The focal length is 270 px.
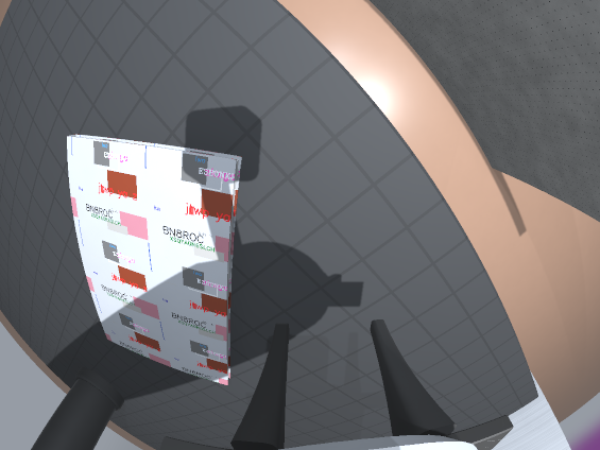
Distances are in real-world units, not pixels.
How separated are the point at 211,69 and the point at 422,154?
2.579 feet

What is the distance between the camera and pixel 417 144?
763 millimetres

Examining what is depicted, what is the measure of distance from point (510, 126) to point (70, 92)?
762mm

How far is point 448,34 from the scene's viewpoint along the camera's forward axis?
43.1cm

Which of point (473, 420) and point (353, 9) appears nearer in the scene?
point (473, 420)

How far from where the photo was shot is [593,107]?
19.8cm

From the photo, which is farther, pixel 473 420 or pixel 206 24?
pixel 473 420

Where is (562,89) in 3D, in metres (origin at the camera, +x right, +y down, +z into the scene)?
(0.403, -0.205, 0.242)

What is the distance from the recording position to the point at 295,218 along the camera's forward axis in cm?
15.7

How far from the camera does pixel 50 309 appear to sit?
247 millimetres

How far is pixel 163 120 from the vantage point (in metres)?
0.141

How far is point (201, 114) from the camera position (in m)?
0.138

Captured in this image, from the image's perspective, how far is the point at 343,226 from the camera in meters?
0.156

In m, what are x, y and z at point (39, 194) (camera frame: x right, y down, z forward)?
(-0.248, -0.025, 0.176)

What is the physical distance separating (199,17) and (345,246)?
161mm

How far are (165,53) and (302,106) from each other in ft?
0.295

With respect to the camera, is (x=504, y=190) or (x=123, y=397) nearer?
(x=123, y=397)
